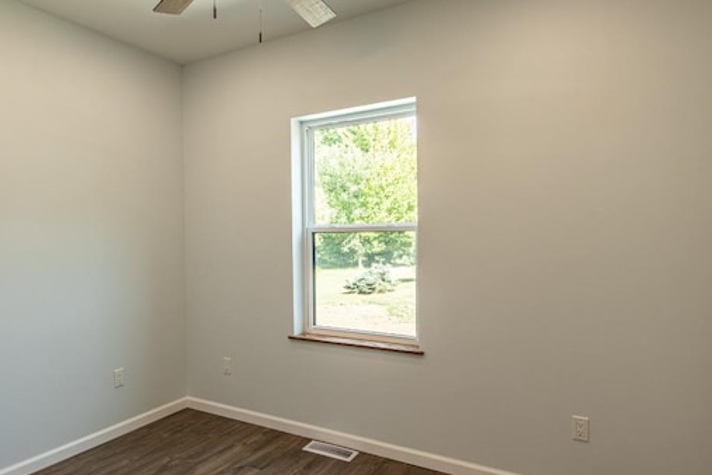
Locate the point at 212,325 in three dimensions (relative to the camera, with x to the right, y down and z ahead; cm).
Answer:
(-109, 67, 345)

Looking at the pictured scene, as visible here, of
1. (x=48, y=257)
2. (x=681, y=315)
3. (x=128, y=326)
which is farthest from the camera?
(x=128, y=326)

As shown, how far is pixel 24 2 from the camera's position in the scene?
2.51m

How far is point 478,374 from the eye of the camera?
101 inches

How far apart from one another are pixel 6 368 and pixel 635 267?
327 centimetres

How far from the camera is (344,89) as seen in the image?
292 centimetres

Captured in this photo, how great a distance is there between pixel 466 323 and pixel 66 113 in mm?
2702

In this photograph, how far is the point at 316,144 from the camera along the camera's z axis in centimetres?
324

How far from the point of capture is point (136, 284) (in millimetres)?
3193

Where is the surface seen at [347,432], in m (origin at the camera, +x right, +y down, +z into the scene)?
(-0.06, 1.23, 2.94)

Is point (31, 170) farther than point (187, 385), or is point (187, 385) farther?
point (187, 385)

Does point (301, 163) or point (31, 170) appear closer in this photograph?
point (31, 170)

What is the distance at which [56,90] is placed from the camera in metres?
2.70

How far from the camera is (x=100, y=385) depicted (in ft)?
9.64

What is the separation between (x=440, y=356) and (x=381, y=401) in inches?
19.2

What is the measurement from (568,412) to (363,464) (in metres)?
1.16

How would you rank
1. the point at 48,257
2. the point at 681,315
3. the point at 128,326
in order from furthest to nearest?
the point at 128,326, the point at 48,257, the point at 681,315

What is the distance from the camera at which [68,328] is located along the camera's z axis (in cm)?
275

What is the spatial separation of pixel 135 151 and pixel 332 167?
1.40 m

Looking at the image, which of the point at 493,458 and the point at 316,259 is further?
the point at 316,259

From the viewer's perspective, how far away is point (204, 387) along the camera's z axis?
351 centimetres

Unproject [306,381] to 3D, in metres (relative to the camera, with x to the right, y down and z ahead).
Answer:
(-0.33, 0.96, 3.09)

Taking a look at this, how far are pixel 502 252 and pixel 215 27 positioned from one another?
2245mm
